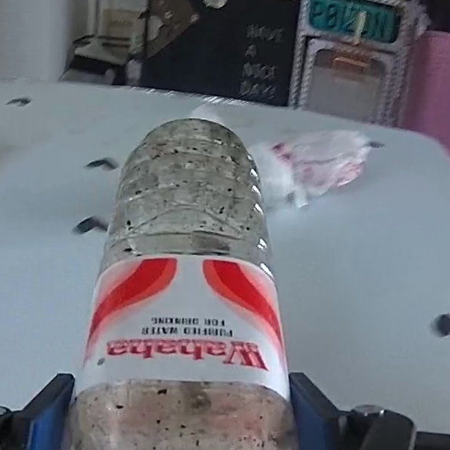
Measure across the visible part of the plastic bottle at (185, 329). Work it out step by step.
Real span ≈ 4.7 cm
Opposite edges: (90, 329), (280, 329)
Apparent span = 280 - 90 = 190 px
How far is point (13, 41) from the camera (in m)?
2.184
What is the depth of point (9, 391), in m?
0.262
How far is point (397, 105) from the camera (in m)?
2.029
